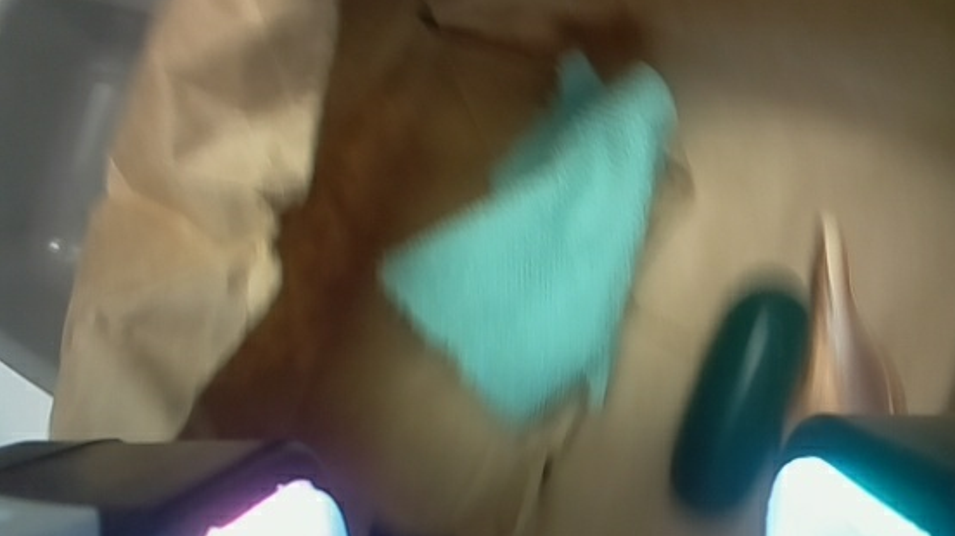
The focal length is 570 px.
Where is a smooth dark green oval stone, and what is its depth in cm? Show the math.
Pixel: (749, 377)
Edges: (703, 511), (779, 289)
Size in the image = sqrt((779 - 703)**2 + (511 - 289)**2) = 235 px
Physical size ~ 6.9 cm
Distance = focal length * physical size / size in the image = 570 * 6.9 / 235 = 16.7 cm
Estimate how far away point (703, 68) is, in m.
0.177
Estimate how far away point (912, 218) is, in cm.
16.9
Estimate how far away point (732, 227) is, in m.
0.180
